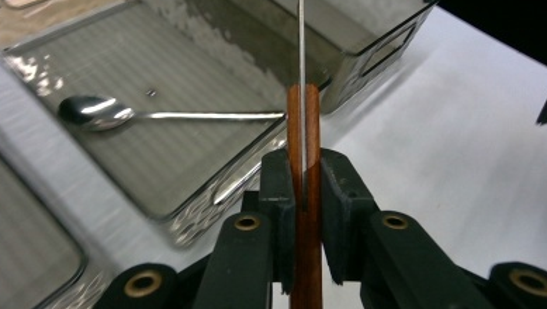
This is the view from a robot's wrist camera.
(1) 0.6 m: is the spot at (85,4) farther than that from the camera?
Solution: No.
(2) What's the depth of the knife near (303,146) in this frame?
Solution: 0.083 m.
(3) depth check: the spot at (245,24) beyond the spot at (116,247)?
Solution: Yes.
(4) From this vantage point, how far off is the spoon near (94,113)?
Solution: 0.241 m.
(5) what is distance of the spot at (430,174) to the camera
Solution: 0.278 m.
